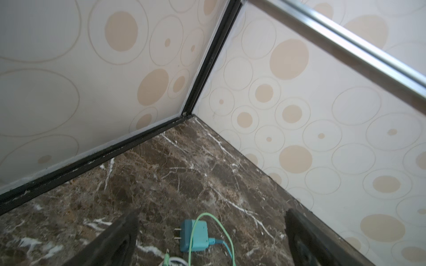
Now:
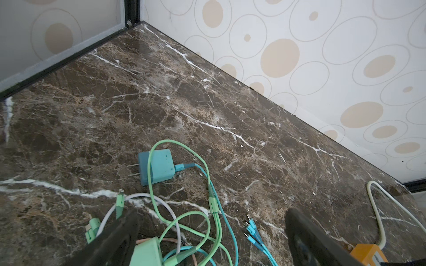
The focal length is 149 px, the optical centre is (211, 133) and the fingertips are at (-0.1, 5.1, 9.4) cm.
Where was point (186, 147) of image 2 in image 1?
[219, 223]
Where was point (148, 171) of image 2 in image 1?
[191, 238]
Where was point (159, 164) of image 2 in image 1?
[198, 233]
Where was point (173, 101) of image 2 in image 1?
[209, 178]
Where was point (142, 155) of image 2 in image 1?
[187, 222]
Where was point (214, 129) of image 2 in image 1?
[238, 210]
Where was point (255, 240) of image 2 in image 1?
out of view
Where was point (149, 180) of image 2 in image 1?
[190, 247]
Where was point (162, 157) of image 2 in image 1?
[201, 227]
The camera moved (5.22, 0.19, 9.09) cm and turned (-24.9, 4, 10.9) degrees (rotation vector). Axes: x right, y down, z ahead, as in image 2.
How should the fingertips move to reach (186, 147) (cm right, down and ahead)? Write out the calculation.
In image 1: (219, 223)
Lens distortion: small
With the camera's turn undone = (219, 223) rotated by (24.9, -4, -10.9) degrees = (217, 148)
Disparity in x = 217 − 186 = 31 px
Pixels from centre = 217 − 211 = 6 px
Depth = (focal length × move right − pixels from centre × move ahead) / disparity = (149 × 5.22 − 6 × 9.09) / 31 = (777.78 − 54.54) / 31 = 723.24 / 31 = 23.3 cm
Right of the camera ≈ -3.8 cm
Down from the camera ≈ 2.1 cm
Offset = (right, down, depth) − fingertips = (-3.8, 2.1, 23.3) − (-0.1, 5.1, 9.4) = (-3.7, -3.0, 13.9) cm
Between the fingers? no
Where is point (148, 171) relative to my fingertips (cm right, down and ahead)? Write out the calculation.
In image 1: (191, 238)
Lens distortion: small
With the camera's turn undone = (191, 238) rotated by (24.9, -4, -10.9) degrees = (196, 163)
Disparity in x = 196 − 148 = 48 px
Pixels from centre = 196 − 211 = -15 px
Depth = (focal length × move right − pixels from centre × move ahead) / disparity = (149 × 5.22 − (-15) × 9.09) / 48 = (777.78 − (-136.35)) / 48 = 914.13 / 48 = 19.0 cm
Right of the camera ≈ -8.0 cm
Down from the camera ≈ 4.6 cm
Offset = (right, down, depth) − fingertips = (-8.0, 4.6, 19.0) − (-0.1, 5.1, 9.4) = (-7.9, -0.5, 9.6) cm
Between the fingers? no
